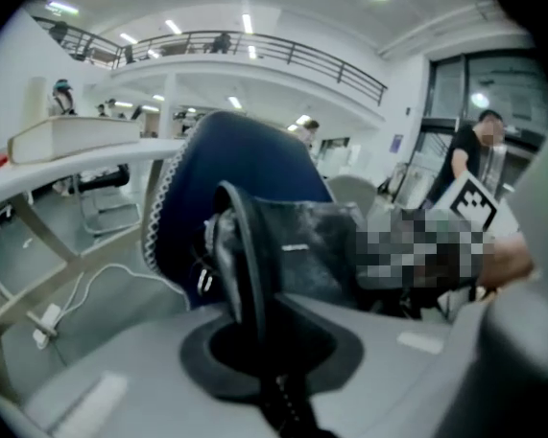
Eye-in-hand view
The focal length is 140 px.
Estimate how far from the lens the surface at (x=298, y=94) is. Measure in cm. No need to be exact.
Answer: about 286 centimetres
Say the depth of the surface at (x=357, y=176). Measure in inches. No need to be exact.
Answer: about 24 inches
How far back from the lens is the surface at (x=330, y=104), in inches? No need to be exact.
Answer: about 115 inches
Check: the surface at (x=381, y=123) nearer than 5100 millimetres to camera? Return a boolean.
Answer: true
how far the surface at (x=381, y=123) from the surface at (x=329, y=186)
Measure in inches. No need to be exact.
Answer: about 161 inches
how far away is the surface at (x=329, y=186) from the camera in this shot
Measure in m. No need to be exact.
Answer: about 0.68 metres
